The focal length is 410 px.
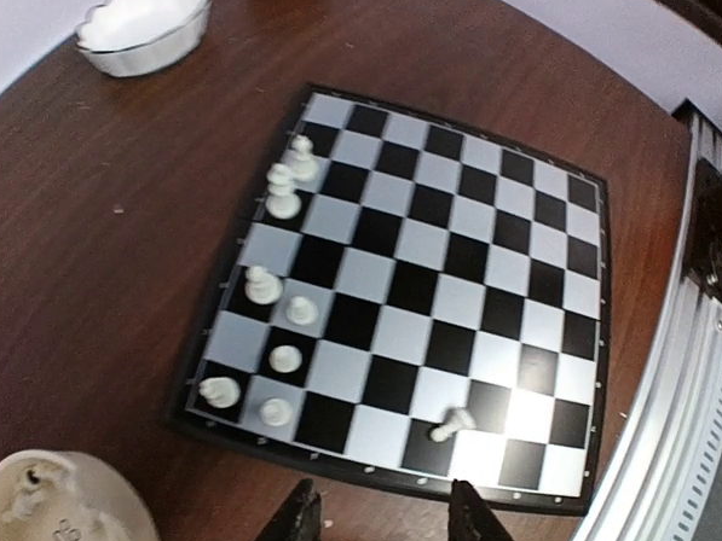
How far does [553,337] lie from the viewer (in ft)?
0.834

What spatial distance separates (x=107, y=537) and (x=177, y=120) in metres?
0.322

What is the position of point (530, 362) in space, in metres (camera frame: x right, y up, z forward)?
(0.111, -0.060, 0.246)

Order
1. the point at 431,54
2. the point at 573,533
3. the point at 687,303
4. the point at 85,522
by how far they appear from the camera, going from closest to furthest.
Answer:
the point at 85,522, the point at 573,533, the point at 687,303, the point at 431,54

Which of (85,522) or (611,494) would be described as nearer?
(85,522)

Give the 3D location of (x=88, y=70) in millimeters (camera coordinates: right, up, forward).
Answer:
(-292, 216, 336)

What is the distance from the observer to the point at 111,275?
257 mm

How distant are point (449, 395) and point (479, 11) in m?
0.457

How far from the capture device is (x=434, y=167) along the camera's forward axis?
0.296 metres

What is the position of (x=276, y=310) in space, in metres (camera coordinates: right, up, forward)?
(-0.052, -0.024, 0.243)

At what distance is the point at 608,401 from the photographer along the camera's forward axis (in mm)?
256

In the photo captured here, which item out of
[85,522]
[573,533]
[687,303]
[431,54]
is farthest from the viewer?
[431,54]

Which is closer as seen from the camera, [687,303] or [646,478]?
[646,478]

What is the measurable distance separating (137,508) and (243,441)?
85 millimetres

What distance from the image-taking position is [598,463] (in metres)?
0.224

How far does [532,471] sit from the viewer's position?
218 millimetres

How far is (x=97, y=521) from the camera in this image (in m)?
0.183

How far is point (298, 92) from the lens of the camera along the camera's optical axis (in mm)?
336

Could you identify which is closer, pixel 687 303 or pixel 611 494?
pixel 611 494

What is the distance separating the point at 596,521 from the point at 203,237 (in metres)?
0.351

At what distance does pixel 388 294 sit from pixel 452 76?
246mm

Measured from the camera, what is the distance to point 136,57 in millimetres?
301

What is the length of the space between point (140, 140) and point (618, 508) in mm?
482
